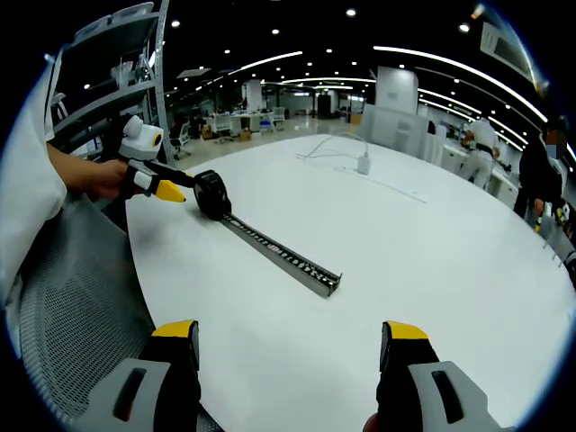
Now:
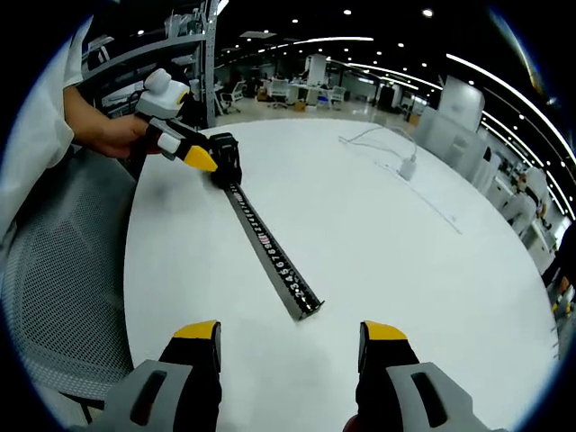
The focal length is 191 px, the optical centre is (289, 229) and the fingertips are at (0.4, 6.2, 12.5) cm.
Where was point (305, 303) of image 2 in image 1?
[327, 281]
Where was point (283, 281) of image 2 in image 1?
[304, 272]
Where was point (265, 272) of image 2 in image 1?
[285, 272]
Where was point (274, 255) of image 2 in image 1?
[287, 256]
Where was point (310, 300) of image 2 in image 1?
[330, 277]
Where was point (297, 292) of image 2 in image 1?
[317, 276]
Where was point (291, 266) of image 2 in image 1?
[304, 260]
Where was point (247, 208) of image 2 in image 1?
[248, 229]
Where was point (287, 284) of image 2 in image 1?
[308, 273]
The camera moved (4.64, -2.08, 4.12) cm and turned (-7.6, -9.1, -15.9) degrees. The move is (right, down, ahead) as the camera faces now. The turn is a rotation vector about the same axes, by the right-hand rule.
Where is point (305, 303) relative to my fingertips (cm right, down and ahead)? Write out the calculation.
In image 1: (327, 281)
Lens distortion: small
Without the rotation = (327, 281) rotated by (7.6, 9.1, 15.9) degrees = (345, 269)
Disparity in x = 345 − 305 = 40 px
Pixels from centre = 345 − 289 = 56 px
Depth = (focal length × move right − pixels from centre × move ahead) / disparity = (191 × 4.64 − 56 × 4.12) / 40 = (886.24 − 230.72) / 40 = 655.52 / 40 = 16.4 cm
Right of the camera ≈ 1.5 cm
Down from the camera ≈ 6.8 cm
Offset = (right, down, depth) − fingertips = (1.5, 6.8, 16.4) − (0.4, 6.2, 12.5) = (1.1, 0.6, 3.9) cm
Would closing now pinch that exact spot? no
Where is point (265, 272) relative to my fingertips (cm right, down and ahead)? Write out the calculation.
In image 1: (285, 272)
Lens distortion: small
Without the rotation = (285, 272) rotated by (7.6, 9.1, 15.9) degrees = (307, 248)
Disparity in x = 307 − 265 = 42 px
Pixels from centre = 307 − 289 = 18 px
Depth = (focal length × move right − pixels from centre × move ahead) / disparity = (191 × 4.64 − 18 × 4.12) / 42 = (886.24 − 74.16) / 42 = 812.08 / 42 = 19.3 cm
Right of the camera ≈ -2.5 cm
Down from the camera ≈ 4.5 cm
Offset = (right, down, depth) − fingertips = (-2.5, 4.5, 19.3) − (0.4, 6.2, 12.5) = (-2.9, -1.7, 6.8) cm
Would closing now pinch that exact spot? no
